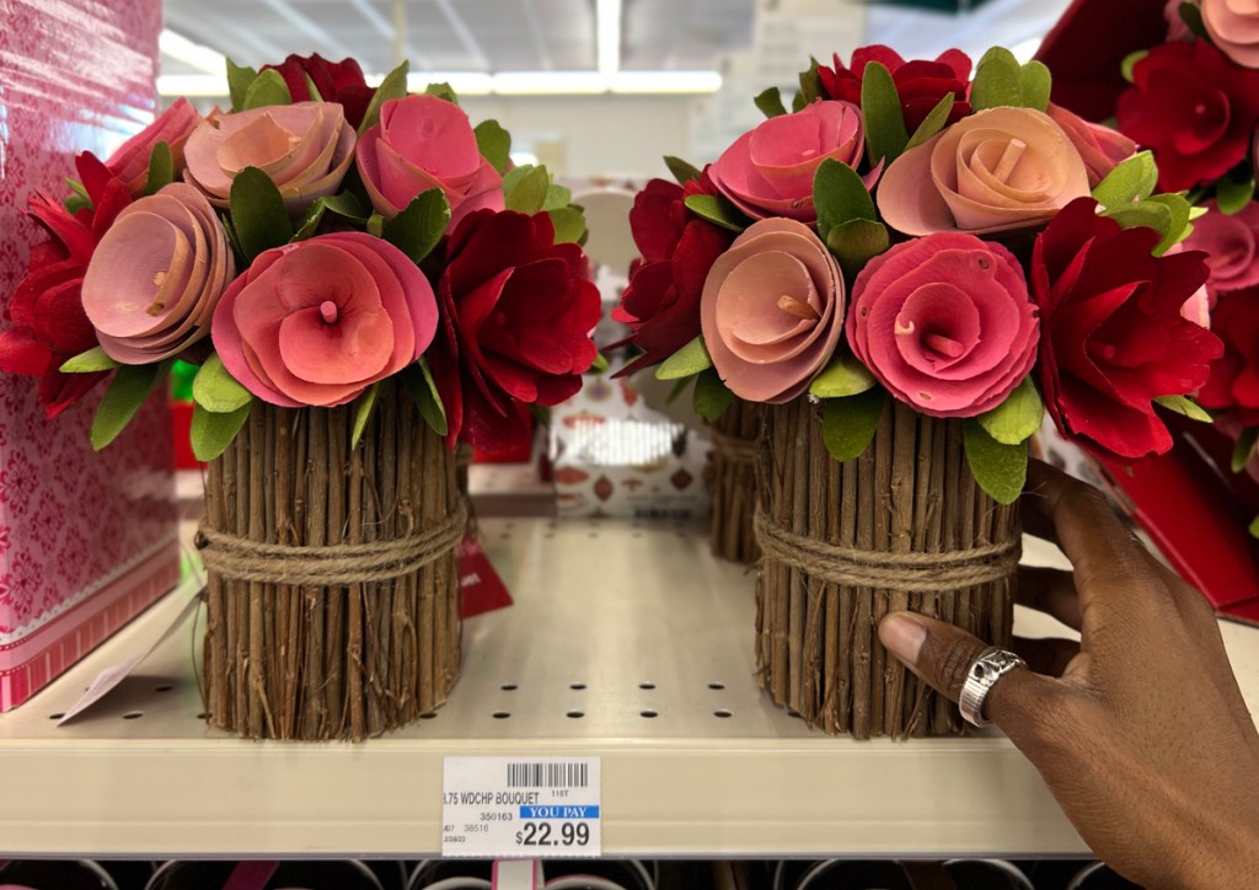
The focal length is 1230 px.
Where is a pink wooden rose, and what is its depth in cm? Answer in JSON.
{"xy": [325, 320], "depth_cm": 36.3}
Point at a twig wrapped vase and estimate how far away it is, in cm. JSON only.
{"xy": [331, 573], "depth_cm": 38.6}
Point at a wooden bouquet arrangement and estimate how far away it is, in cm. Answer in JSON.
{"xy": [910, 344], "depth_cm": 35.6}
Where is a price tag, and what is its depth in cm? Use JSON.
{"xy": [521, 807], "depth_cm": 39.0}
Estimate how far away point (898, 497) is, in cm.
38.4
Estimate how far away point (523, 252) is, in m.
0.37
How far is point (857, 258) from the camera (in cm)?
37.0
